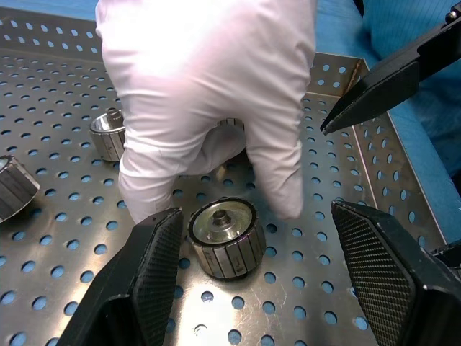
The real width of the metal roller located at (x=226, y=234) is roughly 3.2 centimeters.
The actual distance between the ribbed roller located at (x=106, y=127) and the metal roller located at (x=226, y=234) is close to 11.4 centimeters.
